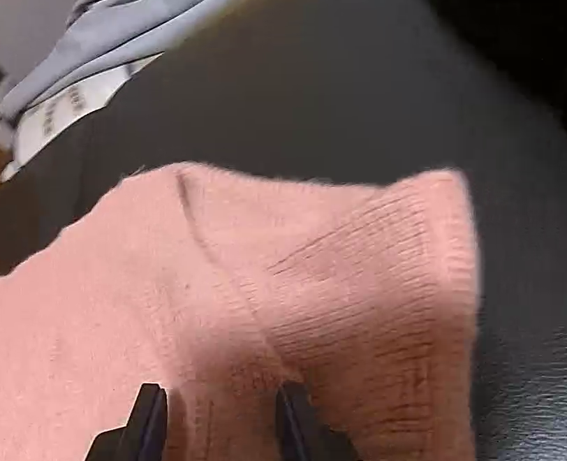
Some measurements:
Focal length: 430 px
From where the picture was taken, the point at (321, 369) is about twelve centimetres away.
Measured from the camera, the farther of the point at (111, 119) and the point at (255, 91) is the point at (111, 119).
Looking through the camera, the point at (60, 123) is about sixty-nine centimetres away.
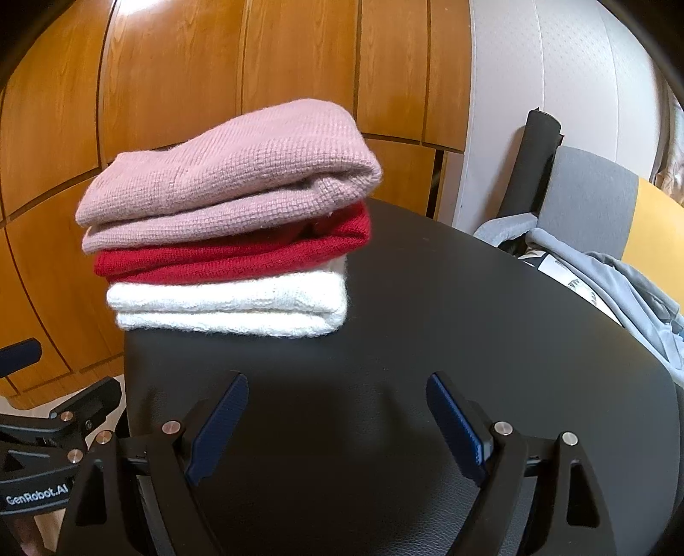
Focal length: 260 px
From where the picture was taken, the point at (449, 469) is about twelve centimetres away.
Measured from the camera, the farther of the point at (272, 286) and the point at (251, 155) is the point at (272, 286).
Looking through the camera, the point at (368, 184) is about twelve centimetres away.
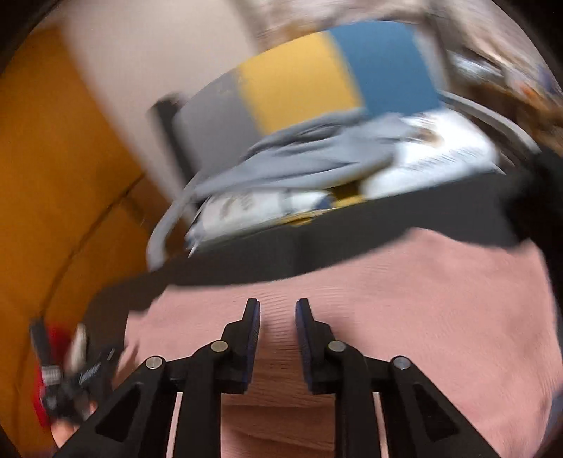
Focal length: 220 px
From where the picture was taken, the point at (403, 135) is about forty-eight centimetres away.
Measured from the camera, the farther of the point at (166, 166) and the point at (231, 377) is the point at (166, 166).
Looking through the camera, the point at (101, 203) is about eighty-eight centimetres away.
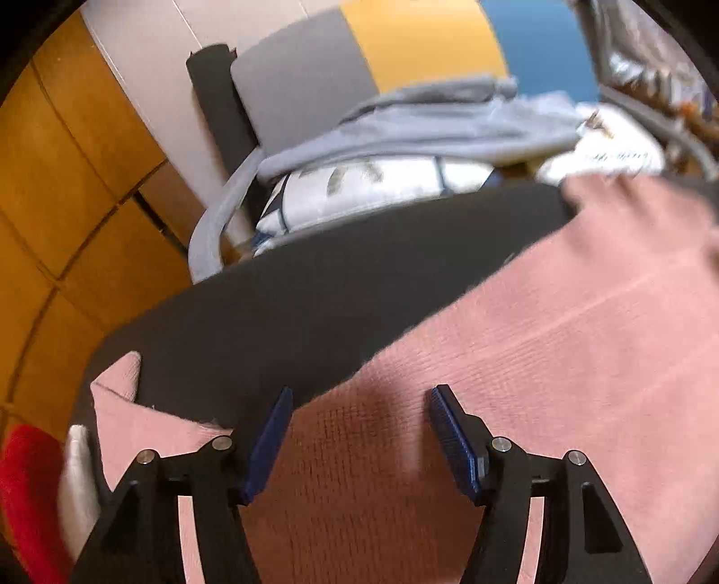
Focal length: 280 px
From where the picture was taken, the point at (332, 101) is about fifty-nine centimetres away.
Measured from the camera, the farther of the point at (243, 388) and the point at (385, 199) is the point at (385, 199).
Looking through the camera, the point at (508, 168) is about forty-five centimetres away.
